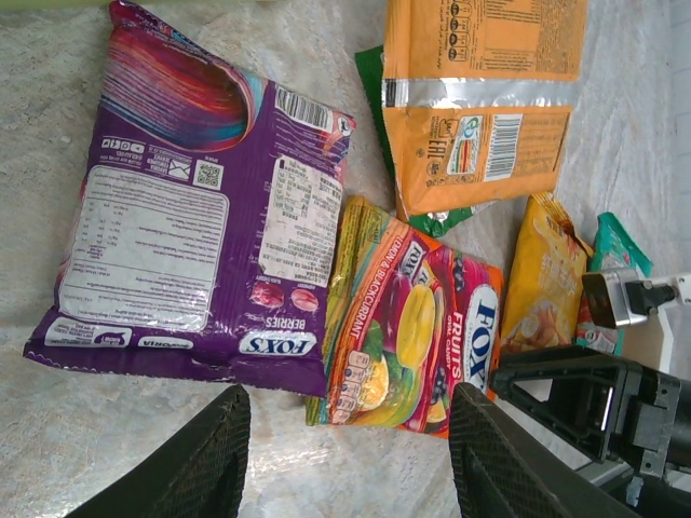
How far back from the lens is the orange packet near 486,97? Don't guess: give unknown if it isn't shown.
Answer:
265 millimetres
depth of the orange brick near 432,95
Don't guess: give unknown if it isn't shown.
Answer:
unknown
